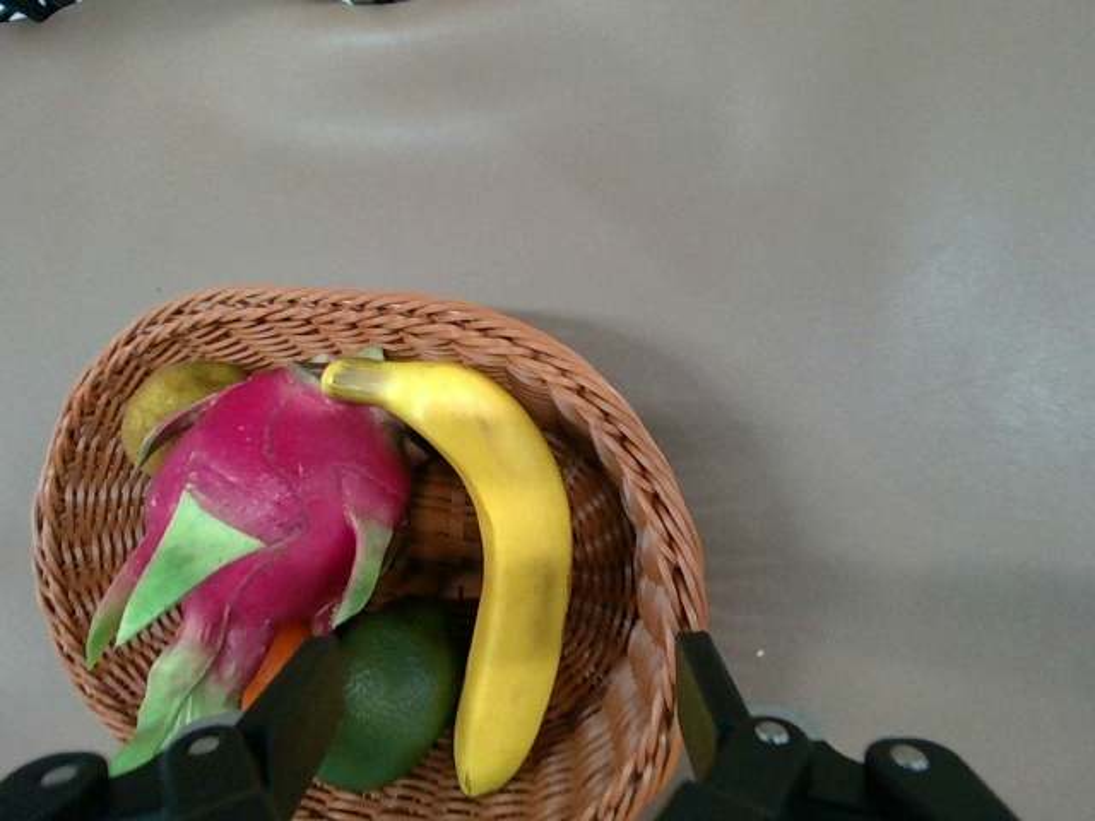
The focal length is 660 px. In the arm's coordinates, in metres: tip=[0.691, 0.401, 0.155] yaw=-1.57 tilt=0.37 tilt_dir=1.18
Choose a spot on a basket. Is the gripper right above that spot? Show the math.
Basket: at (657, 565)
Spot straight below the gripper: (632, 552)
Error right in the picture: about 0.021 m
Error up in the picture: about 0.007 m
Picture right, in the arm's axes = (cos(yaw), sin(yaw)) = (cos(-1.57), sin(-1.57)) = (0.001, -1.000)
Picture up, in the arm's axes = (-sin(yaw), cos(yaw)) = (1.000, 0.001)
Move = error right * picture right + error up * picture up = 0.021 * (0.001, -1.000) + 0.007 * (1.000, 0.001) = (0.007, -0.021) m
Goal = tip + move = (0.691, 0.401) + (0.007, -0.021) = (0.698, 0.380) m
Distance to move = sqrt(0.007^2 + (-0.021)^2) = 0.022 m
Lined up (within 0.02 m)? 0.022 >= 0.02, so no
